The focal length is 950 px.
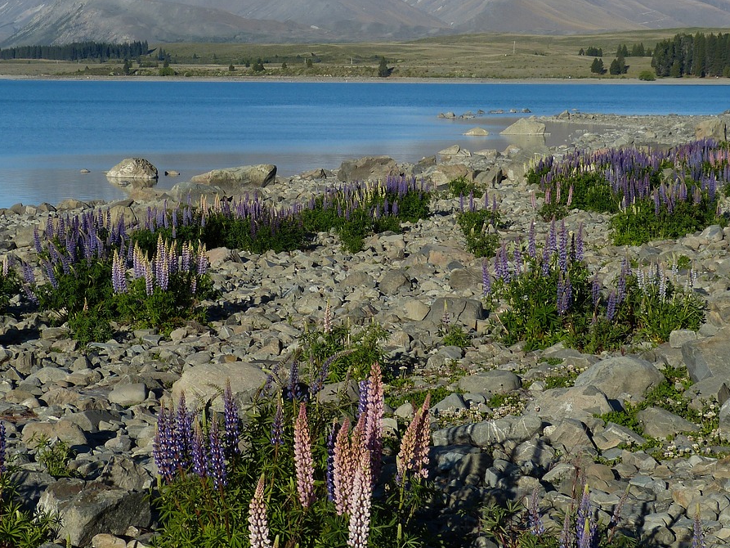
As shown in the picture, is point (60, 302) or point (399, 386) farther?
point (60, 302)

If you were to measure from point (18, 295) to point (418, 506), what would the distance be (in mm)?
9209

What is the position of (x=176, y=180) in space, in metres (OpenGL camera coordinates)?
(-7.32, 3.63, -36.51)

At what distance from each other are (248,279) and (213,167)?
27718mm

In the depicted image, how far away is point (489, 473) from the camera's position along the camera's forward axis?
7.00 m

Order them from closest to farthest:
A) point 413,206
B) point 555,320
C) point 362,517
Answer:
point 362,517
point 555,320
point 413,206

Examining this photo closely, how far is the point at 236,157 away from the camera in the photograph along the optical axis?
149ft

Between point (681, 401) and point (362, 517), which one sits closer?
point (362, 517)

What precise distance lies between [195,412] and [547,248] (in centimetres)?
663

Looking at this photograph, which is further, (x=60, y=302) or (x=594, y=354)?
(x=60, y=302)

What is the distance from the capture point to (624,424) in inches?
317

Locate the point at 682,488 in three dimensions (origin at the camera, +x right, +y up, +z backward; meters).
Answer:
(2.19, -1.48, -6.68)

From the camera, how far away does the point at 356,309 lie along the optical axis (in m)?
12.0

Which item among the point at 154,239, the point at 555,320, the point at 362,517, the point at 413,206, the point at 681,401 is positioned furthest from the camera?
the point at 413,206

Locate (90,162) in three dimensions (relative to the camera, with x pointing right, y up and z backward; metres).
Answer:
(-12.65, 5.14, -43.25)

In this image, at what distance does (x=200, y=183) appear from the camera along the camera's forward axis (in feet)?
99.7

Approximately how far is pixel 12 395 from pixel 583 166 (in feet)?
53.9

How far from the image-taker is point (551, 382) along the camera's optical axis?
931cm

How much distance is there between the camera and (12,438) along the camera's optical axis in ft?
26.0

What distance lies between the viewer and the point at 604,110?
79.3 m

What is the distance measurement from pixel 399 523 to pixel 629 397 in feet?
12.9

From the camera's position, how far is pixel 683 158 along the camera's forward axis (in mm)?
23994

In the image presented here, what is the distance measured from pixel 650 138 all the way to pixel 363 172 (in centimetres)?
1543
